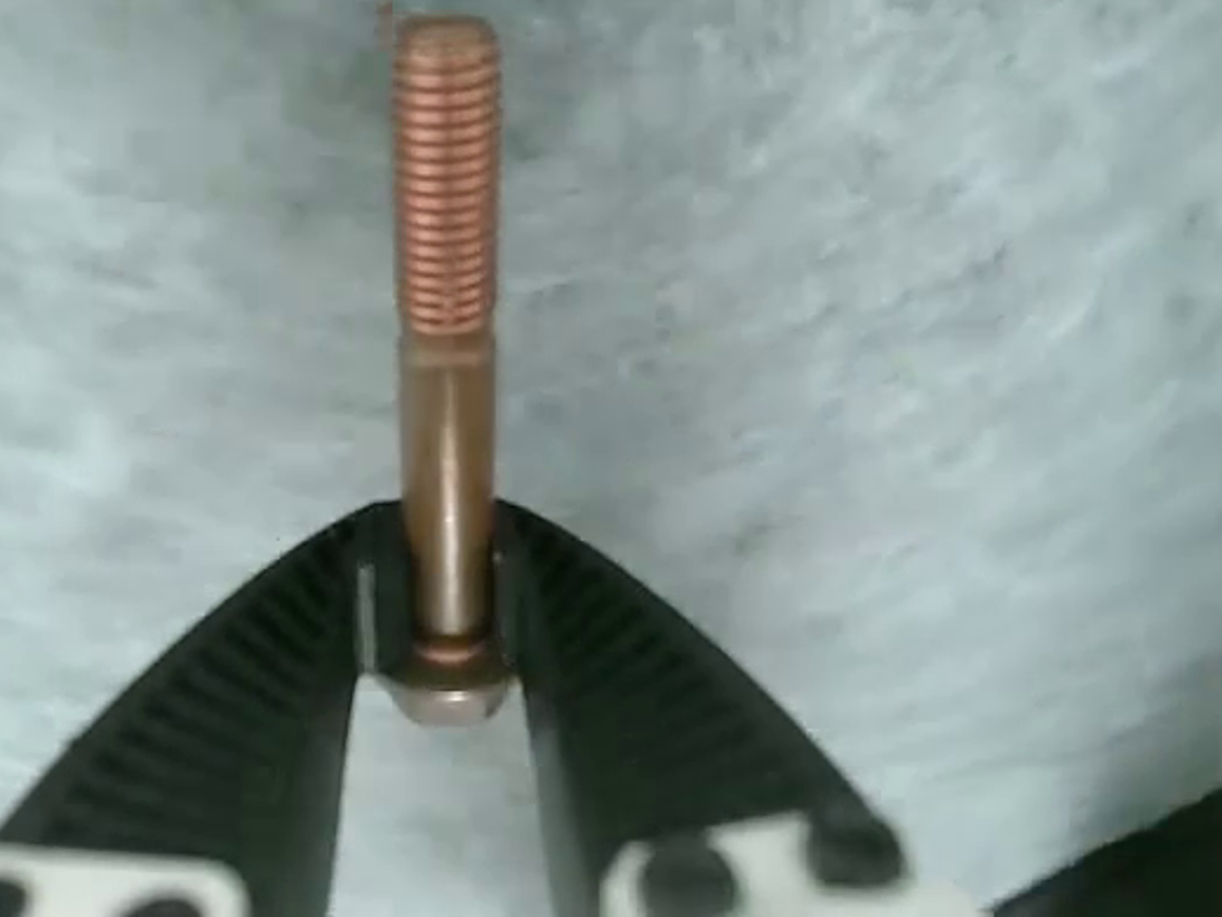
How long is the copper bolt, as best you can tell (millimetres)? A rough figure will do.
Best guess, 71 mm.
